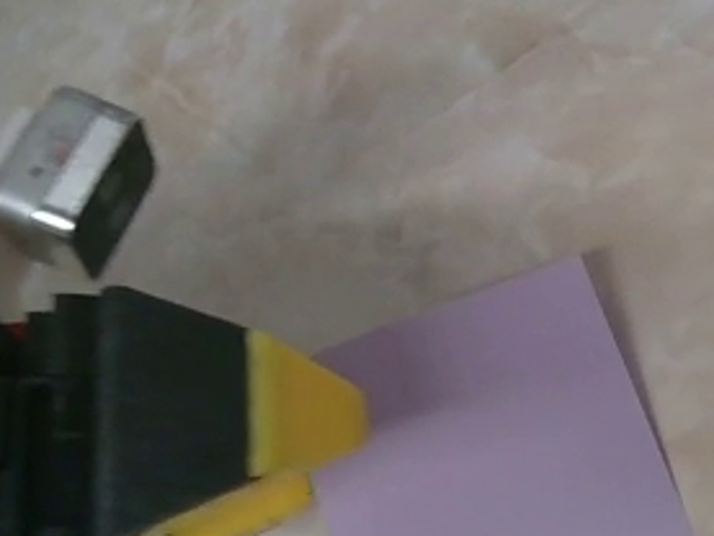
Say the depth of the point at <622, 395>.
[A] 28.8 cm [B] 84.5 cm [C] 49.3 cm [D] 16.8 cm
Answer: A
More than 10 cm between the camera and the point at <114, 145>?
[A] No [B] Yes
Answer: B
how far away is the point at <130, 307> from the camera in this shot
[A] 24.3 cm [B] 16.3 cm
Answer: A
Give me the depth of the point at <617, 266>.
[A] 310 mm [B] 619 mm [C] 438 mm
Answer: A
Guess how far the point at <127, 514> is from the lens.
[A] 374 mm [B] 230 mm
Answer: B
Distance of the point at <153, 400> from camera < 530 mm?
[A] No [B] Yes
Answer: B
